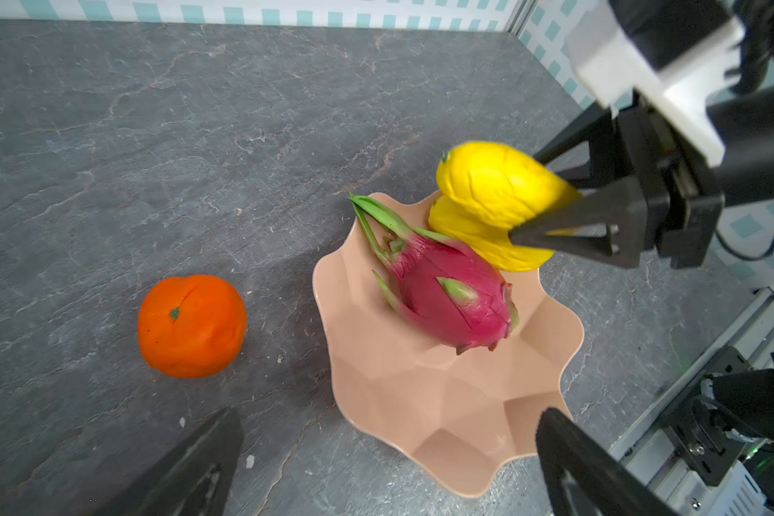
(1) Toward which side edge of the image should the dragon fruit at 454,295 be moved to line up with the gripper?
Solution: left
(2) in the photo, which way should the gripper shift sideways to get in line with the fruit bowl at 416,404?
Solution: right
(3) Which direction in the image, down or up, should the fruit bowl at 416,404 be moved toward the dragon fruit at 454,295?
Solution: up
